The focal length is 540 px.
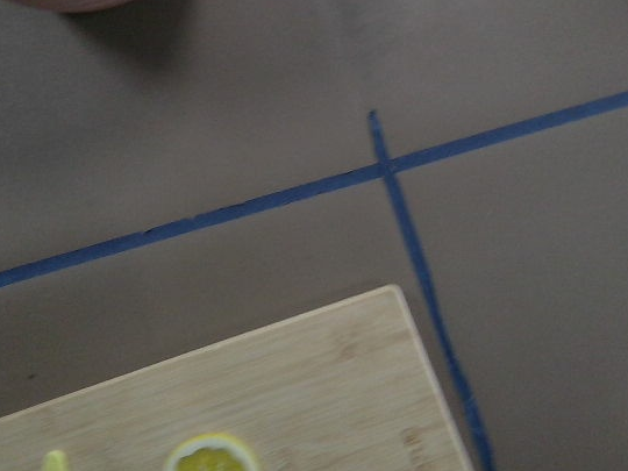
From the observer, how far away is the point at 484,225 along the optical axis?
35.3 cm

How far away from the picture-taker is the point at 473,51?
1.193 ft

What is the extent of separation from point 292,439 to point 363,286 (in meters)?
0.103

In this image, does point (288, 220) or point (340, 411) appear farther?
point (288, 220)

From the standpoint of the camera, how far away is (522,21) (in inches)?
14.40

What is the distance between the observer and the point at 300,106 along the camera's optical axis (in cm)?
36.2

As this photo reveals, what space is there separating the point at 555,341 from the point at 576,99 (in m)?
0.160

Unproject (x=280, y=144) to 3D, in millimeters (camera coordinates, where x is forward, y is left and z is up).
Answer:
(360, 22, 60)

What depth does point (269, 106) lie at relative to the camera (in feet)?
1.189

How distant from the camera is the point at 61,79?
366mm

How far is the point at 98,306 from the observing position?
352 mm

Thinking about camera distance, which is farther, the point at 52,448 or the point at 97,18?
the point at 97,18

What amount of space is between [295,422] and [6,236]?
225mm

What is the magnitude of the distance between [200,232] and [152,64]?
119 millimetres

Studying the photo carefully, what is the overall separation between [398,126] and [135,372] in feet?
0.759

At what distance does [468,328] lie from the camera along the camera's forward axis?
347 mm

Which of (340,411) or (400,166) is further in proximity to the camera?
(400,166)

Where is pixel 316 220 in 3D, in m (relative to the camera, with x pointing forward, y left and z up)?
(0.355, -0.002, 0.010)

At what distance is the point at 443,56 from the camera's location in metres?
0.364

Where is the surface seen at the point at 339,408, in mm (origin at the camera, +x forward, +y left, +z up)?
(329, -15, -105)

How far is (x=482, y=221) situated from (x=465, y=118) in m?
0.070
